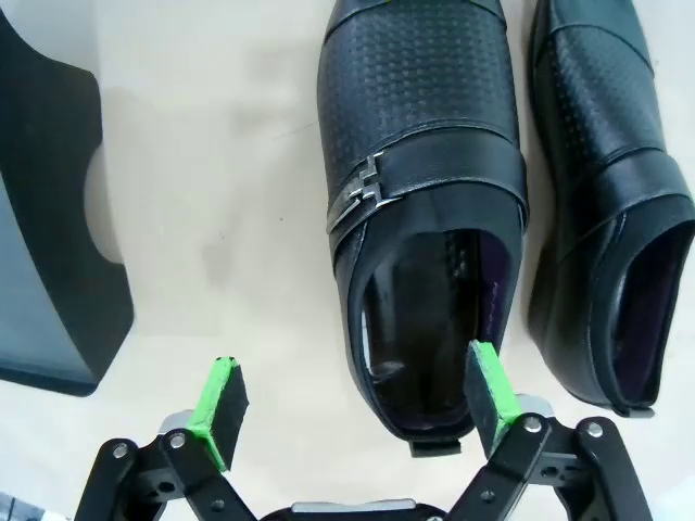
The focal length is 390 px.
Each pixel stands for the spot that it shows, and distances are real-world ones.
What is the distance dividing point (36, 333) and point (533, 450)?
24.0 cm

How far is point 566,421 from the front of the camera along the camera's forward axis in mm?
286

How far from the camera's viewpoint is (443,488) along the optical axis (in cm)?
30.9

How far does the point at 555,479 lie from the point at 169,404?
270 mm

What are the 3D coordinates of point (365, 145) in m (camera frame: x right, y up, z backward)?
(0.007, 0.050, -0.151)

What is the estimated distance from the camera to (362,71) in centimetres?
15.4

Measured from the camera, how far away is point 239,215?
8.66 inches

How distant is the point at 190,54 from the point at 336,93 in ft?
0.31

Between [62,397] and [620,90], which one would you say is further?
[62,397]

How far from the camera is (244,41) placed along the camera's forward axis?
18.4cm

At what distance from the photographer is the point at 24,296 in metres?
0.16

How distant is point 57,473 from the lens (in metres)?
0.31

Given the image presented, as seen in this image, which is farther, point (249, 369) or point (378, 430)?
point (378, 430)

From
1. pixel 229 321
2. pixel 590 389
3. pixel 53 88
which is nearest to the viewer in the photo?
pixel 53 88

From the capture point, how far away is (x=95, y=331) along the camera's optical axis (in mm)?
194

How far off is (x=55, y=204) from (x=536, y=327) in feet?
0.97

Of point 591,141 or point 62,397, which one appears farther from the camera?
point 62,397

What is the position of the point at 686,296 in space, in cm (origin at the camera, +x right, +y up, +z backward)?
(29.3, -2.1, -24.8)

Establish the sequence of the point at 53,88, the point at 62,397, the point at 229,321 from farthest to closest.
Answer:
the point at 62,397, the point at 229,321, the point at 53,88

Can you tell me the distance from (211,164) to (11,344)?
17.5cm

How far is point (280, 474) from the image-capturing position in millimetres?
297

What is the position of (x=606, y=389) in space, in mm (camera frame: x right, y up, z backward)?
(131, -59, -163)
